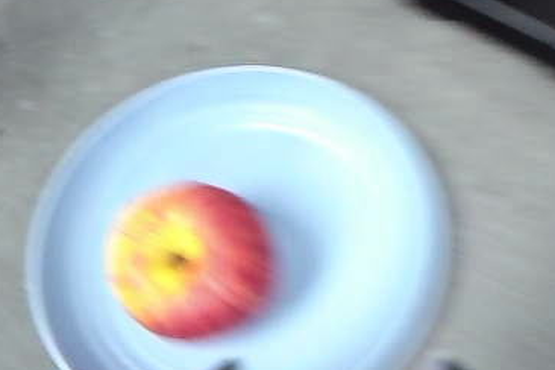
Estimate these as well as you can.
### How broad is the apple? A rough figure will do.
around 3 inches

